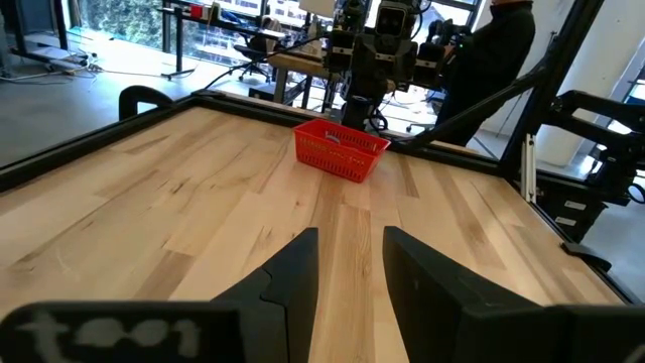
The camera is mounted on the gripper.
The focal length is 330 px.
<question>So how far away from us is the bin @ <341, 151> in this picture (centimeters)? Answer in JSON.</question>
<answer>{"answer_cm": 53.2}</answer>
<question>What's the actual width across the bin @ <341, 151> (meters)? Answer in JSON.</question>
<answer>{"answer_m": 0.148}</answer>
